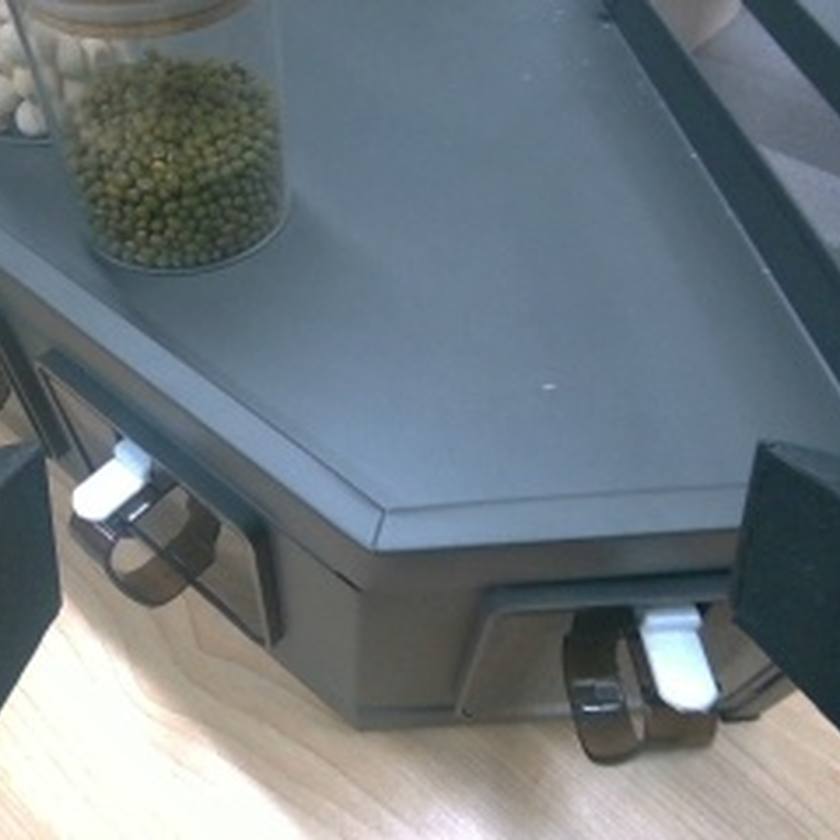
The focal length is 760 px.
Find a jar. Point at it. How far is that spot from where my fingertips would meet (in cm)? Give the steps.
Where the fingertips would meet: pixel (387, 464), depth ≈ 11.2 cm
Jar: pixel (155, 68), depth ≈ 16.8 cm
Ahead = object depth − fingertip depth = 16.8 − 11.2 = 5.6 cm
Right of the fingertips ≈ -4.7 cm
Down from the fingertips ≈ -8.4 cm
Total distance = √(ahead² + right² + down²) = √(5.6² + (-4.7)² + (-8.4)²) = 11.1 cm
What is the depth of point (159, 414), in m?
0.177
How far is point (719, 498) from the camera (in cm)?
14.7
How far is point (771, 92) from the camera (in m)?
1.568
